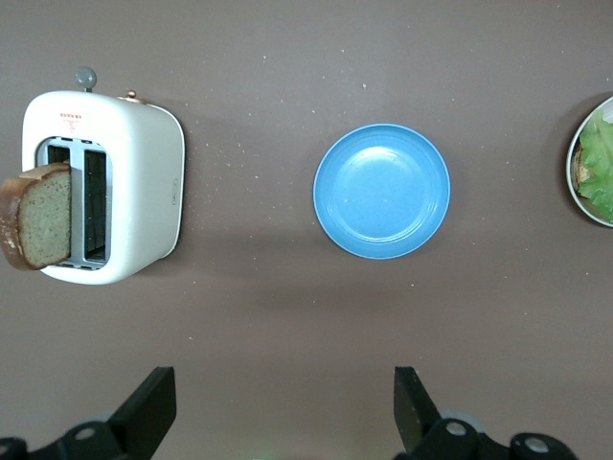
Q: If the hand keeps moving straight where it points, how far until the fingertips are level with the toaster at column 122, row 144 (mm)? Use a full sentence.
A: The along-axis distance from the fingertips to the toaster at column 122, row 144 works out to 255 millimetres.
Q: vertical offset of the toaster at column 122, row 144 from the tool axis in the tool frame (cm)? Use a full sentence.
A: The up/down offset of the toaster at column 122, row 144 from the tool axis, in the tool frame, is 14.0 centimetres up.
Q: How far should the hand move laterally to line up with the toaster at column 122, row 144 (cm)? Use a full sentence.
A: Seen from the wrist camera, the toaster at column 122, row 144 is offset from the fingertips by 19.7 centimetres left.
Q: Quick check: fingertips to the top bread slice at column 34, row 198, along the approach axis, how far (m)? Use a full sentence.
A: Along the gripper's pointing direction, the top bread slice at column 34, row 198 lies ahead of the fingertips by 0.212 metres.
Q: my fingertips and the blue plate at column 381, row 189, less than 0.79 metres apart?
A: Yes
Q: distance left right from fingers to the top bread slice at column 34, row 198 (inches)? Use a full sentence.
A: Taken left-right from the claw, the top bread slice at column 34, row 198 is located 10.5 inches left.
